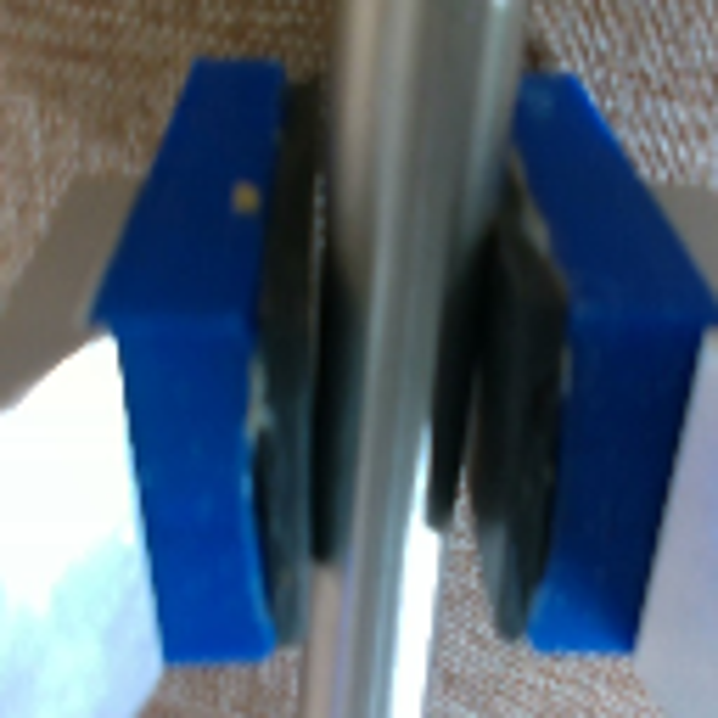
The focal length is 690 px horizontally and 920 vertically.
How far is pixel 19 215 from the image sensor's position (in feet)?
0.388

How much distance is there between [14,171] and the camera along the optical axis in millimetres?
117
